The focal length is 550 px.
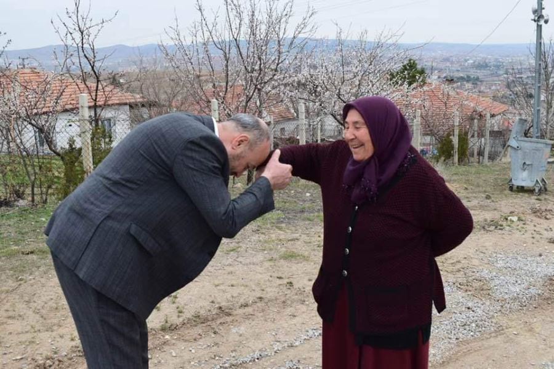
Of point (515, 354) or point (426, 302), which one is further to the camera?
point (515, 354)

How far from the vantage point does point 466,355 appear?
4152mm

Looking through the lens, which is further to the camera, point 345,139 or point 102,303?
point 345,139

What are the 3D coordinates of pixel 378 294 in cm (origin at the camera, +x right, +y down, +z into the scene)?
(48, 52, 259)

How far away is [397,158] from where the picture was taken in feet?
8.22

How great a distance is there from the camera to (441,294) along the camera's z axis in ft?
9.18

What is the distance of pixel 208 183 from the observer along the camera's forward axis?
2.01 m

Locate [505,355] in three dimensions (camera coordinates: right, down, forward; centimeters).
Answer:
(173, 129, 416)

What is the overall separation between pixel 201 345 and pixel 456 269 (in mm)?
3076

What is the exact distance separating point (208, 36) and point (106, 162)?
986cm

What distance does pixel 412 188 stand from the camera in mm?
2516

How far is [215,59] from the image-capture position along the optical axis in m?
11.6

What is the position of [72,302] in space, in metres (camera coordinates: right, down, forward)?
(-0.79, 0.46, 2.13)

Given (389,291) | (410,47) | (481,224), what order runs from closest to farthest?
(389,291), (481,224), (410,47)

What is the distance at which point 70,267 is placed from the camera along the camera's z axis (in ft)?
6.76

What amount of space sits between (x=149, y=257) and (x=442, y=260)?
4.68m

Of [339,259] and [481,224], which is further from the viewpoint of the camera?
[481,224]

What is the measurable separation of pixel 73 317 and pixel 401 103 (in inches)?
591

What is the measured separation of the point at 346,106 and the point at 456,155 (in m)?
13.3

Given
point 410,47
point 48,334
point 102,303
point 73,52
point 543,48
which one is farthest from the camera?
point 543,48

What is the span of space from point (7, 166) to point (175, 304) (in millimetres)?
4841

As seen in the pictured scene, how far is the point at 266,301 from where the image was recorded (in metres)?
4.89

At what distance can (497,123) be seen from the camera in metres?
25.7
